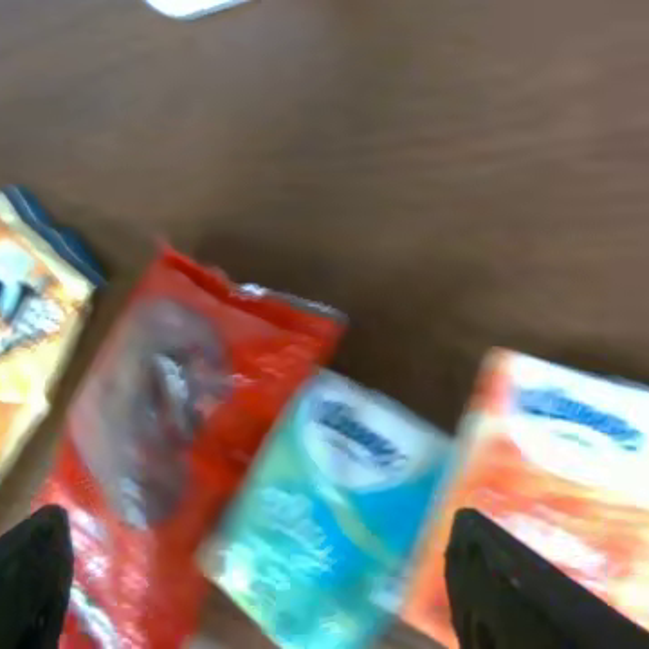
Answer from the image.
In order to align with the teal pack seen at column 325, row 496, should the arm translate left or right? right
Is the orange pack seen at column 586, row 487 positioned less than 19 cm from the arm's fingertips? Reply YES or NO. YES.
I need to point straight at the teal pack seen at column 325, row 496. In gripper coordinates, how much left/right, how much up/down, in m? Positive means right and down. 0.019, 0.041
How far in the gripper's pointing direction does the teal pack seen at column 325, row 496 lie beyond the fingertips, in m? 0.057
